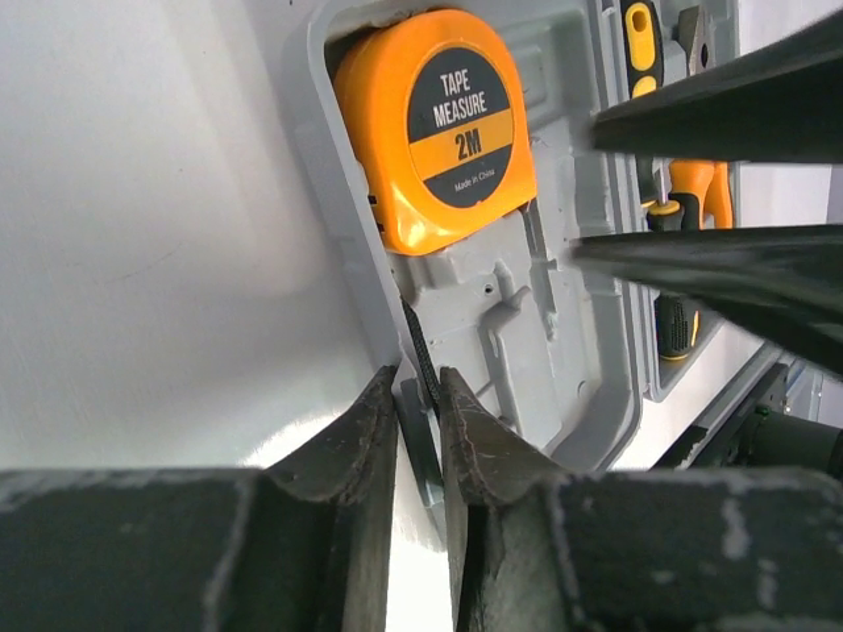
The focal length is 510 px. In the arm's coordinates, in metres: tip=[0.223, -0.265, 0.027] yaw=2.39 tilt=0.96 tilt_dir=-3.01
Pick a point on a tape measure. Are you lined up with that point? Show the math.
Tape measure: pixel (428, 88)
Spot straight below the gripper: (377, 367)
Error right in the image: about -0.003 m
Error up in the image: about 0.078 m
Image right, in the arm's axes = (cos(yaw), sin(yaw)) = (cos(2.39), sin(2.39)) = (-0.731, 0.683)
Image up, in the arm's axes = (-sin(yaw), cos(yaw)) = (-0.683, -0.731)
Move = error right * image right + error up * image up = -0.003 * (-0.731, 0.683) + 0.078 * (-0.683, -0.731) = (-0.051, -0.059) m
Target = tip + move = (0.223, -0.265) + (-0.051, -0.059) = (0.172, -0.324) m
Distance to move = sqrt((-0.051)^2 + (-0.059)^2) = 0.078 m
Lined up (within 0.02 m)? 0.078 >= 0.02, so no
